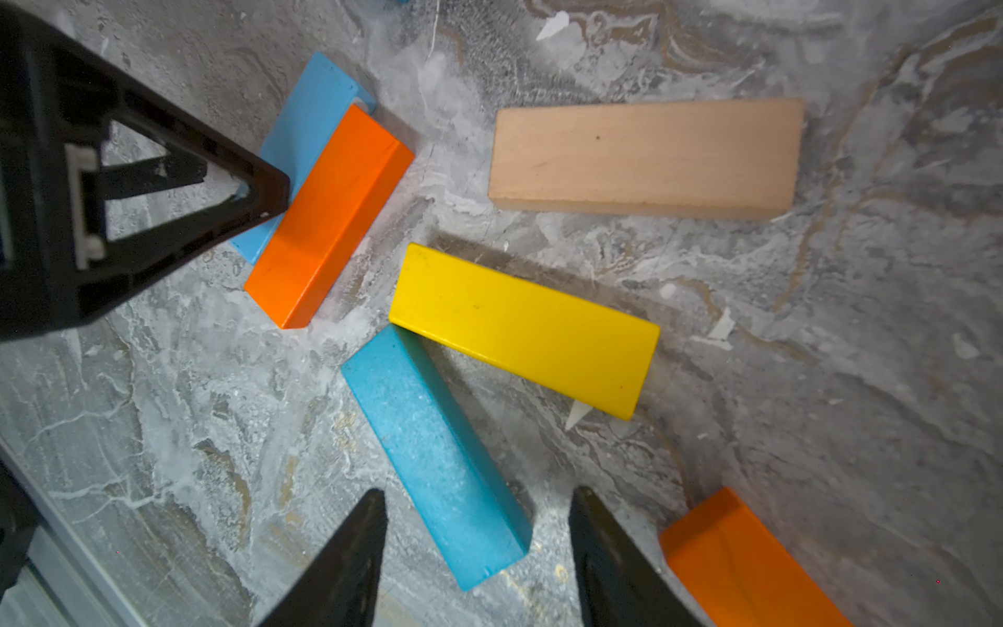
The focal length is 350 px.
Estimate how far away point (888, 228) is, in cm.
10.4
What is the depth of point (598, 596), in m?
0.081
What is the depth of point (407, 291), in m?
0.132
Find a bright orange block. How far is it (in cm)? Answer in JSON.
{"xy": [330, 217], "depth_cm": 14.4}
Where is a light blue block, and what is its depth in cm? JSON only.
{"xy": [304, 125], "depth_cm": 14.8}
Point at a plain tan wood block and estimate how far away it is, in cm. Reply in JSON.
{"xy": [645, 158], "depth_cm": 11.0}
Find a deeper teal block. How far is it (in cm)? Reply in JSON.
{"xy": [434, 462], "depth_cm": 12.8}
